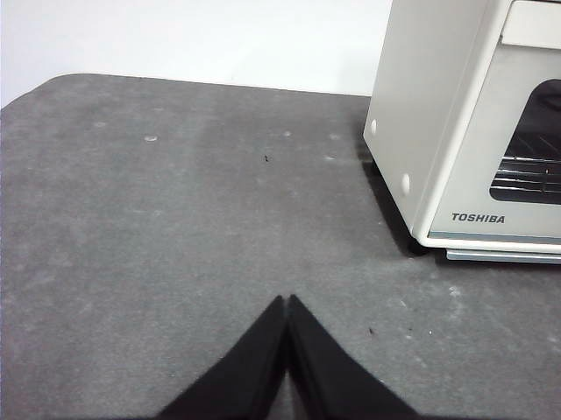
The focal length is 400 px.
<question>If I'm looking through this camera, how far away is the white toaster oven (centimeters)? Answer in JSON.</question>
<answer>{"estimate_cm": 25.5}</answer>
